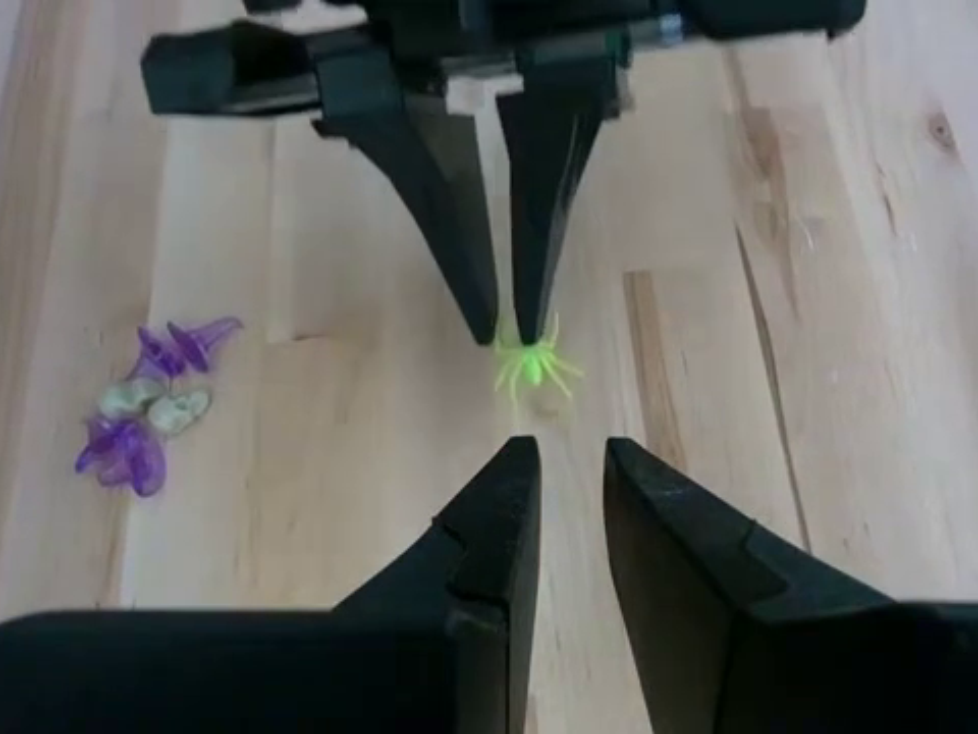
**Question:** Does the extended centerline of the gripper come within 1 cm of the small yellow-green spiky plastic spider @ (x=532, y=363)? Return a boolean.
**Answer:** False

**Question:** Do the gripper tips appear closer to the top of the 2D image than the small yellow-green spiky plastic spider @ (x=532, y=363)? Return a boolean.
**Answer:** False.

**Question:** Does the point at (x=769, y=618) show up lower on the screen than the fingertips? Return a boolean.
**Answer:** True.

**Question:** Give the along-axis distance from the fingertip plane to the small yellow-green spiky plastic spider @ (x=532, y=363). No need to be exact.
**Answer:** The small yellow-green spiky plastic spider @ (x=532, y=363): 12 cm.

